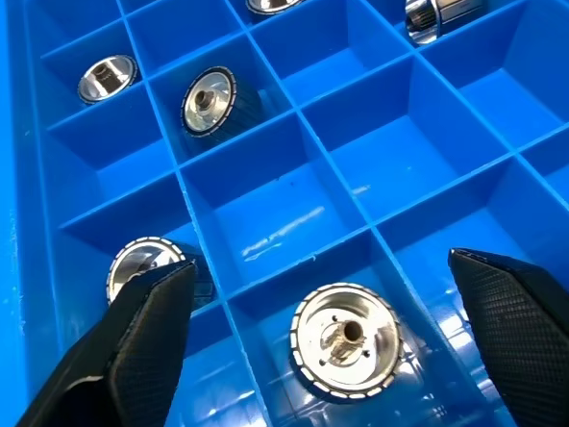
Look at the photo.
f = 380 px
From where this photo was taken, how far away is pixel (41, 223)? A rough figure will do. Approximately 14 cm.
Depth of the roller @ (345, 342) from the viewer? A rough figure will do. That's 12 cm.
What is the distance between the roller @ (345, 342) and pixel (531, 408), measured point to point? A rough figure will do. ~6 cm
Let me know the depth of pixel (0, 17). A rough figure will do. Roughly 18 cm from the viewpoint.
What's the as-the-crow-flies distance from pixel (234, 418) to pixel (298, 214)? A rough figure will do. I'd say 8 cm.
